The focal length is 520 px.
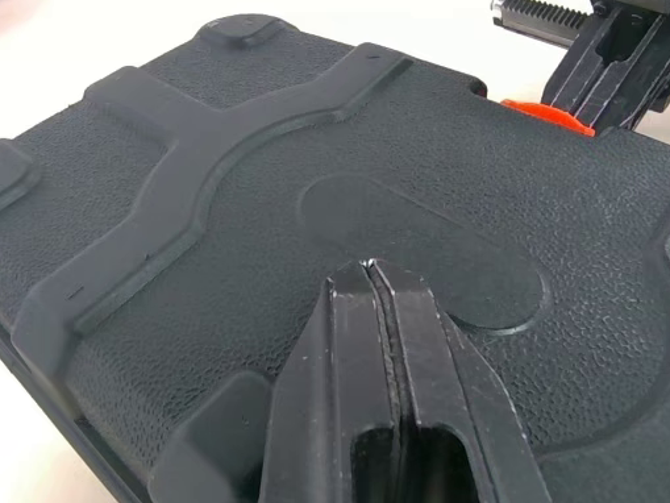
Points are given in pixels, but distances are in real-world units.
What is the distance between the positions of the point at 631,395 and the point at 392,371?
5.4 cm

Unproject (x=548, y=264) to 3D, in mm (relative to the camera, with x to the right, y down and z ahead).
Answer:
(46, 3, 112)

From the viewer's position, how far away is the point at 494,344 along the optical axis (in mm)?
100

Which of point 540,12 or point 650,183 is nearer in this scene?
point 650,183

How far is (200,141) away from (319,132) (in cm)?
3.3

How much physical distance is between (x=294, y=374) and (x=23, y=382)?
9.4cm

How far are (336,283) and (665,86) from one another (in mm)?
152

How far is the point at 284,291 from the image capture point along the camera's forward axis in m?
0.110

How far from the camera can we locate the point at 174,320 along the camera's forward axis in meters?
0.108

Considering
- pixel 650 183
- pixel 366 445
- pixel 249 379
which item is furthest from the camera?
pixel 650 183

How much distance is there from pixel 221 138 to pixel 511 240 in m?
0.083

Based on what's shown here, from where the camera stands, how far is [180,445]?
0.089 meters

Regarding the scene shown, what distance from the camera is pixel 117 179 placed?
0.450 feet

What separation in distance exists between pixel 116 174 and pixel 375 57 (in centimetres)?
8.7

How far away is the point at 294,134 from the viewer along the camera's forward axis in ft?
0.465

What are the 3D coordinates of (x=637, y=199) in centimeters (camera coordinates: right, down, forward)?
(7.1, -1.2, 12.3)

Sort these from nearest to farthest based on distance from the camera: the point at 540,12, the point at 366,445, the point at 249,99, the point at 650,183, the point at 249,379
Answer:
the point at 366,445, the point at 249,379, the point at 650,183, the point at 249,99, the point at 540,12

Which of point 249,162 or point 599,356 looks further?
point 249,162

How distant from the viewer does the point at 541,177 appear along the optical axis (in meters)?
0.129

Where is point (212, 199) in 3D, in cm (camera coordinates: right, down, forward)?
(-3.0, -1.3, 12.8)

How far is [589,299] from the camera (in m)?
0.107

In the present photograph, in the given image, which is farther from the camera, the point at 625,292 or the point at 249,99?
the point at 249,99

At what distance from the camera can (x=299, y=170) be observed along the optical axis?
133mm
